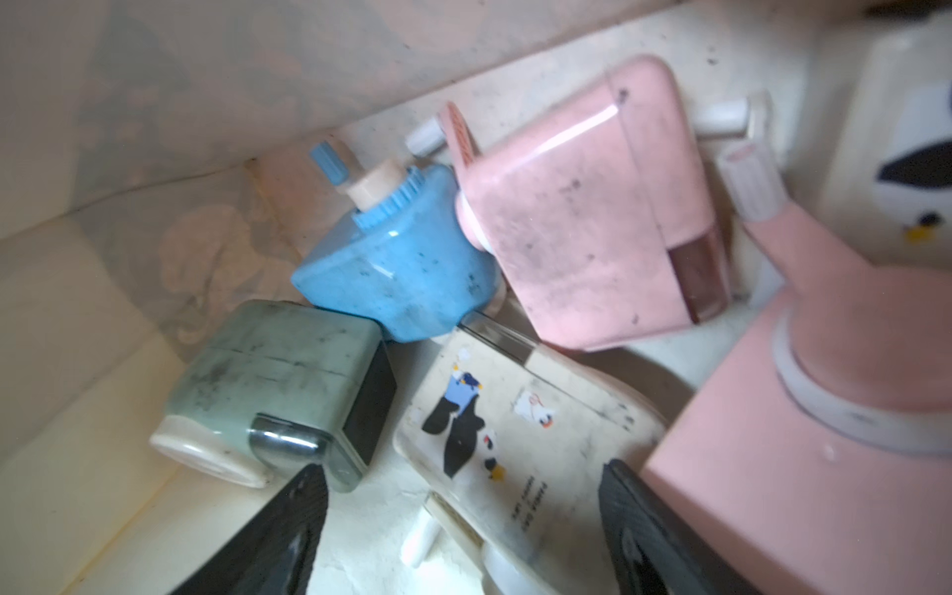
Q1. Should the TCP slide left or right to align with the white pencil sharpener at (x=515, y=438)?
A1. Right.

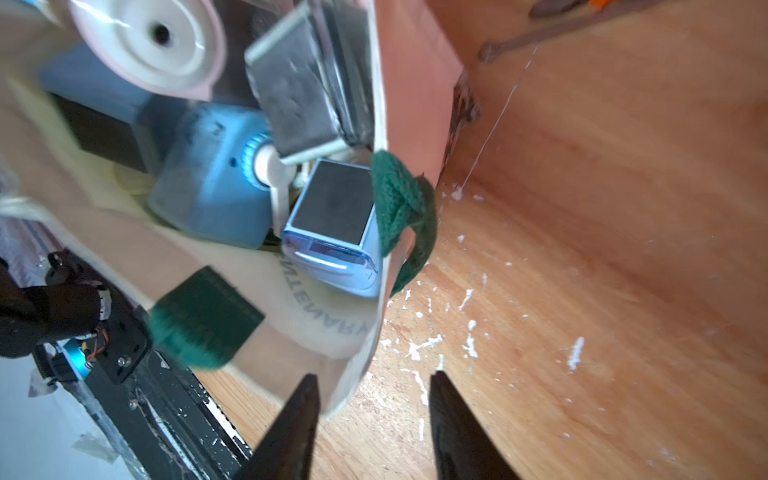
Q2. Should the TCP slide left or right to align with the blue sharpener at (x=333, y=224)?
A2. Left.

